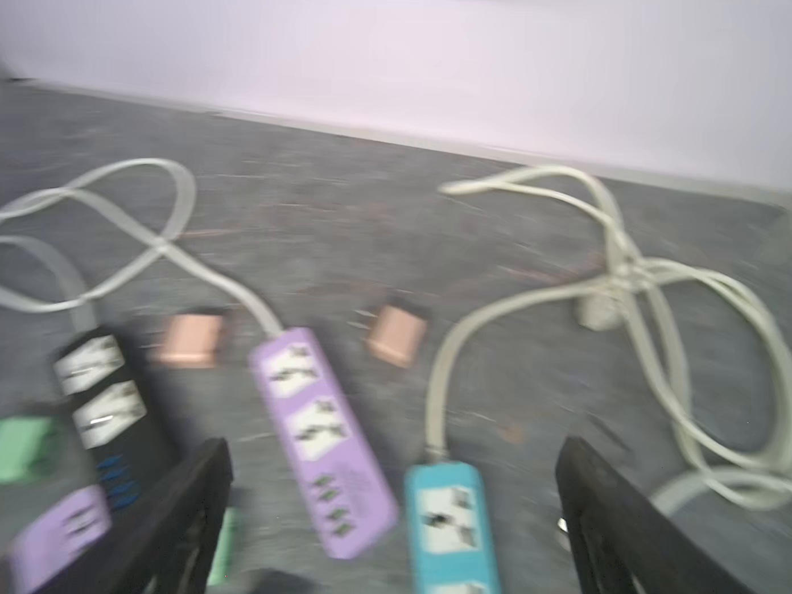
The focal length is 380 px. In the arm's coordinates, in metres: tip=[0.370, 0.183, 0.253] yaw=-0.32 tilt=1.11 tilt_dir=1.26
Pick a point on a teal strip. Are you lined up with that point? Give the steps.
Teal strip: pixel (450, 517)
Going straight down, the gripper lands at: (397, 521)
Offset right in the image ≈ 0.036 m
Offset up in the image ≈ 0.000 m
Image right, in the arm's axes = (cos(yaw), sin(yaw)) = (cos(-0.32), sin(-0.32)) = (0.949, -0.315)
Image up, in the arm's axes = (-sin(yaw), cos(yaw)) = (0.315, 0.949)
Move = offset right × image right + offset up × image up = 0.036 × (0.949, -0.315) + 0.000 × (0.315, 0.949) = (0.034, -0.011) m
Target = tip + move = (0.370, 0.183) + (0.034, -0.011) = (0.404, 0.172) m
Length of the move = √(0.034² + (-0.011)²) = 0.036 m
Lined up (within 0.02 m)? 0.036 ≥ 0.02, so no
